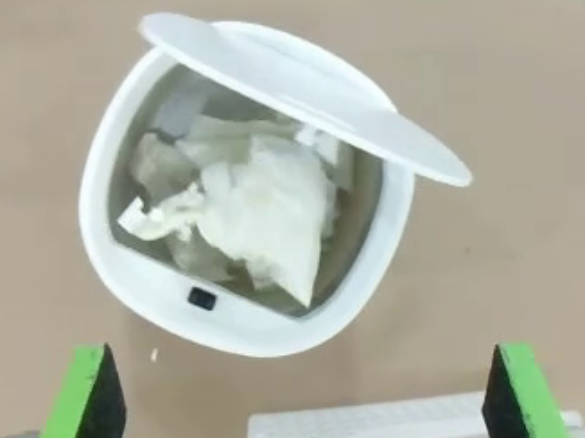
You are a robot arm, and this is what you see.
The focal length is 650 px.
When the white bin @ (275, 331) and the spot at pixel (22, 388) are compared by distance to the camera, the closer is the white bin @ (275, 331).
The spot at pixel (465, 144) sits 41.2 centimetres from the camera.
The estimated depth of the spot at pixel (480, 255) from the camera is 42.1 centimetres.
